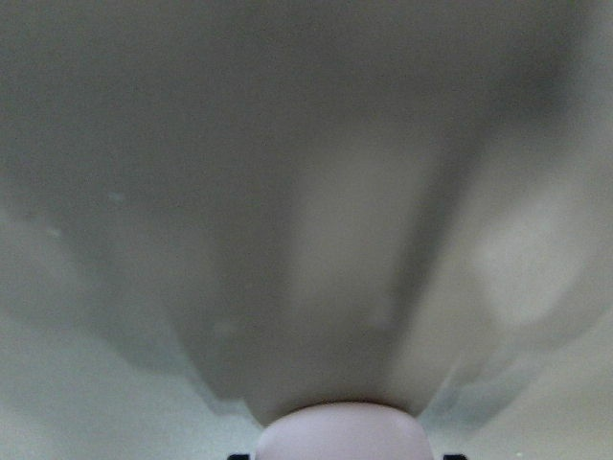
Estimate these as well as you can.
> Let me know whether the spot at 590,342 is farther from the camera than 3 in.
yes
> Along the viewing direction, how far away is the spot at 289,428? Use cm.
13.2 cm
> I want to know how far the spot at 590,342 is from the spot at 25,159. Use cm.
13.0 cm
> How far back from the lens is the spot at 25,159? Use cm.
6.2 cm
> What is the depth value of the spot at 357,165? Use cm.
6.5 cm
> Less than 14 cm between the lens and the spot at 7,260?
yes
